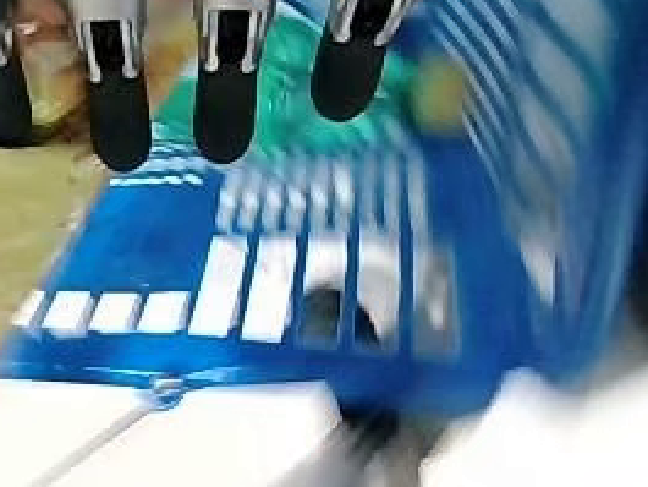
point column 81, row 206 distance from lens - 6.5 inches
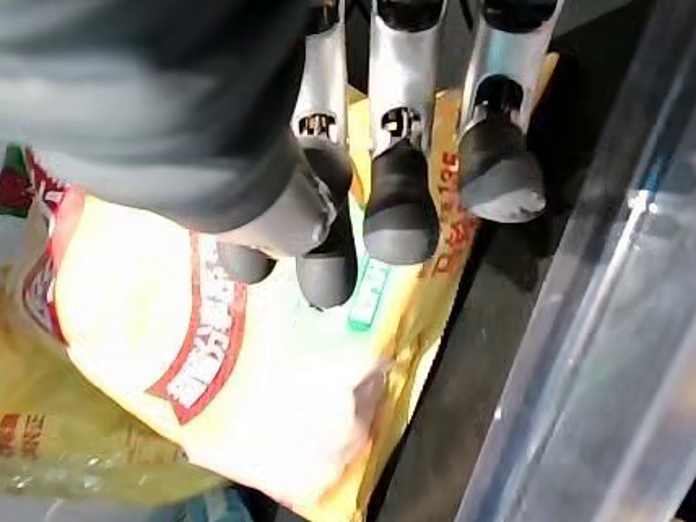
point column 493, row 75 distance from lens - 4.9 inches
